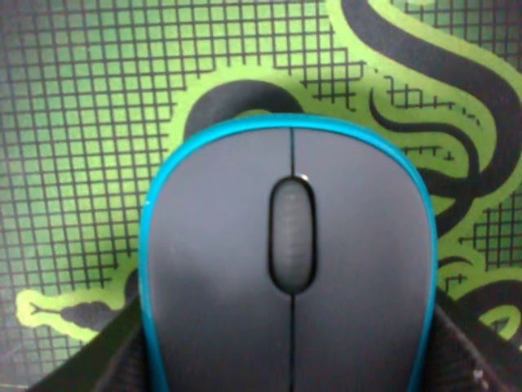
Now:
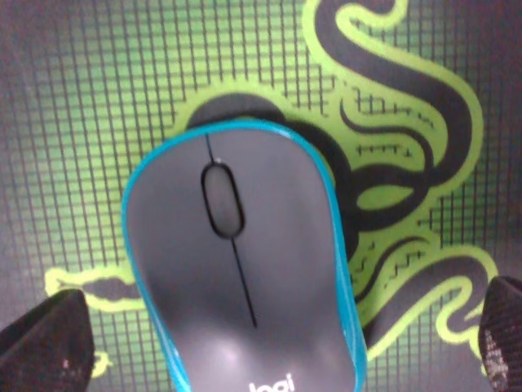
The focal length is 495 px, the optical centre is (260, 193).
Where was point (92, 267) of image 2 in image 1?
[72, 289]
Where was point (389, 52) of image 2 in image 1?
[429, 34]
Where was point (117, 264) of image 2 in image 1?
[102, 285]
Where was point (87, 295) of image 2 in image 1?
[66, 323]
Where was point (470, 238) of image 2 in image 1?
[519, 260]
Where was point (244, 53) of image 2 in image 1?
[256, 32]
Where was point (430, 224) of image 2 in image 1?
[473, 242]
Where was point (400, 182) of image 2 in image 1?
[439, 191]
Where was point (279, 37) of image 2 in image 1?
[298, 12]
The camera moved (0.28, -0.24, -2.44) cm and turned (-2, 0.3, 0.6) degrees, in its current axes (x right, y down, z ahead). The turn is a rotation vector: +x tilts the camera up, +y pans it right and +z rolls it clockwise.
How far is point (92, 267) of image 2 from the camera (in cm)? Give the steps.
In image 1: (72, 289)
Lens distortion: small
Without the rotation = (72, 289) rotated by (2, -0.3, -0.6) degrees = (71, 273)
Disparity in x = 71 - 92 = -21 px
Pixels from centre = 71 - 260 = -189 px
Depth = (focal length * move right - pixels from centre * move ahead) / disparity = (495 * 0.28 - (-189) * (-2.44)) / (-21) = (138.6 - 461.16) / (-21) = -322.56 / (-21) = 15.4 cm
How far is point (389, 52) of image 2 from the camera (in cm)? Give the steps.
In image 1: (429, 34)
Lens distortion: small
Without the rotation = (429, 34) rotated by (2, -0.3, -0.6) degrees = (426, 13)
Disparity in y = 13 - 52 = -39 px
Pixels from centre = 13 - 193 = -180 px
Depth = (focal length * move down - pixels from centre * move ahead) / disparity = (495 * (-0.24) - (-180) * (-2.44)) / (-39) = (-118.8 - 439.2) / (-39) = -558 / (-39) = 14.3 cm
